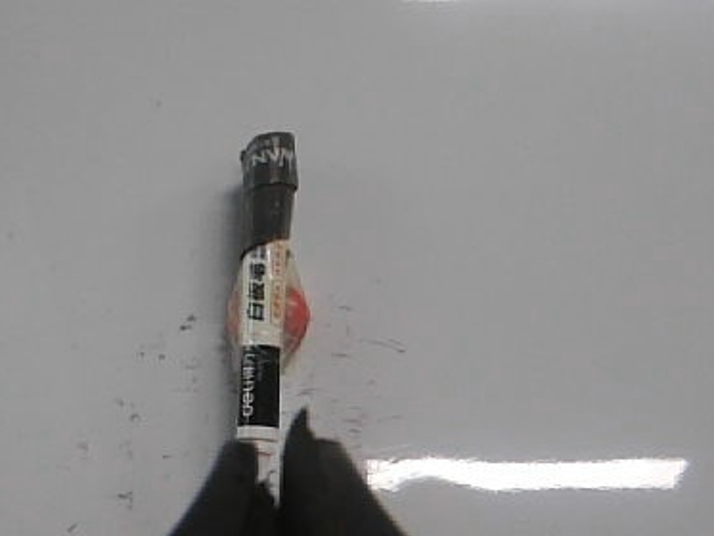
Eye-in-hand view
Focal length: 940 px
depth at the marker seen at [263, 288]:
32.5 cm
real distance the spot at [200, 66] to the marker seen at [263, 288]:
10.5 cm
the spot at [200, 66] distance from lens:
37.5 cm
